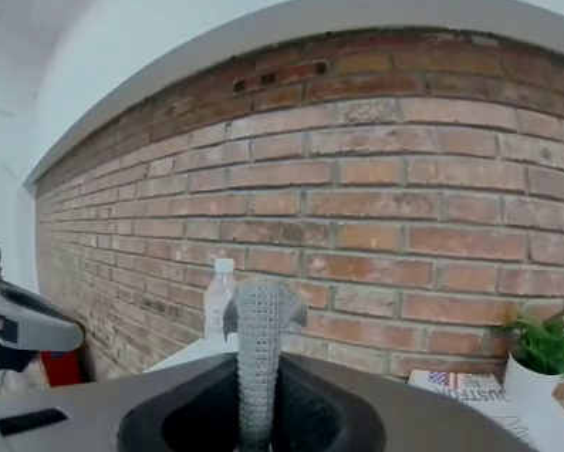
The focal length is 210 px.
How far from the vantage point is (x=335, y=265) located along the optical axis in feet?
1.280

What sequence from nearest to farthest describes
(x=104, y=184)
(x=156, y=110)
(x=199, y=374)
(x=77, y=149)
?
(x=199, y=374) → (x=156, y=110) → (x=104, y=184) → (x=77, y=149)

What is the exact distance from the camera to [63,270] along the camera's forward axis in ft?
2.913

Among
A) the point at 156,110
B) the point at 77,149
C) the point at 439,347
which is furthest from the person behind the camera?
the point at 77,149

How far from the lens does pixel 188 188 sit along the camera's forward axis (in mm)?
522

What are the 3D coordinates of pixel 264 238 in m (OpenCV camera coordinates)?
(-0.035, 0.025, 0.441)

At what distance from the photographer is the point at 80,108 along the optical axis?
0.558 metres

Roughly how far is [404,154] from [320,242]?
0.221 metres

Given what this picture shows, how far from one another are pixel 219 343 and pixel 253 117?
1.538 ft

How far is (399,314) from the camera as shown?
34.5 cm

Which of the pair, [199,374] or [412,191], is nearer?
[199,374]

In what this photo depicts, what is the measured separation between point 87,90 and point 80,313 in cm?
107.1

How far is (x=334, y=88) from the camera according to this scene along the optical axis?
402 millimetres

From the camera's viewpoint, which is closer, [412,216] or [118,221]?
[412,216]

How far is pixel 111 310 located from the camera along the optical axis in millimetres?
658

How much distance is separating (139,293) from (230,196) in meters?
0.460

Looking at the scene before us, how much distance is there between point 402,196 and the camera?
35.6 centimetres

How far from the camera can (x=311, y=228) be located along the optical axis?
40.9 cm

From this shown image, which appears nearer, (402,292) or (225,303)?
(225,303)

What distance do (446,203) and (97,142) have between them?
122.9 cm

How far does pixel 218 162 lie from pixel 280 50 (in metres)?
0.314

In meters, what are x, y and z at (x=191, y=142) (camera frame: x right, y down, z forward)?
(-0.237, -0.226, 0.526)

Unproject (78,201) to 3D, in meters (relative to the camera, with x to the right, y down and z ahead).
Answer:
(-0.995, -0.147, 0.797)
